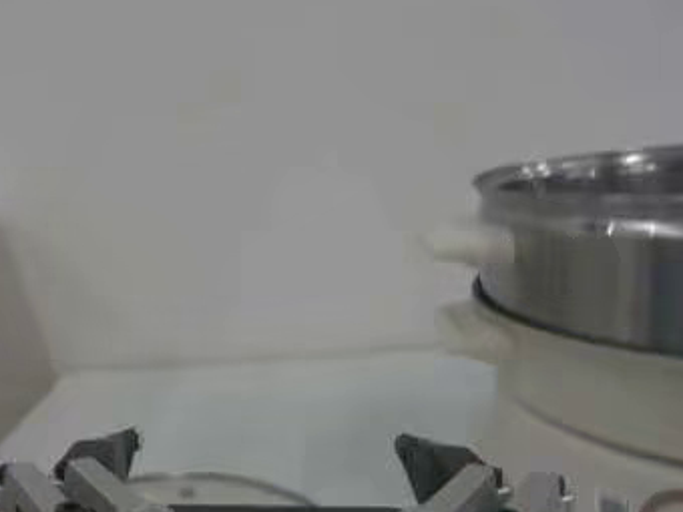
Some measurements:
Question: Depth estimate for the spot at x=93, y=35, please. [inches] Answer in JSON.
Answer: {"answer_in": 27.9}

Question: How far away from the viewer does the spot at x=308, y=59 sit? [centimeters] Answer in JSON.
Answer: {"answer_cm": 71.7}

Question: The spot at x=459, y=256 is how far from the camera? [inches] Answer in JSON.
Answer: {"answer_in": 15.7}

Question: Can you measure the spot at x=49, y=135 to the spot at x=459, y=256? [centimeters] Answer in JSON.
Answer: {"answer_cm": 53.4}

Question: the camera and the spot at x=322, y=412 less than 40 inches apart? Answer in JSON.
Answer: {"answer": true}

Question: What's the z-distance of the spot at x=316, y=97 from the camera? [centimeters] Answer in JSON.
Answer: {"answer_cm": 72.3}

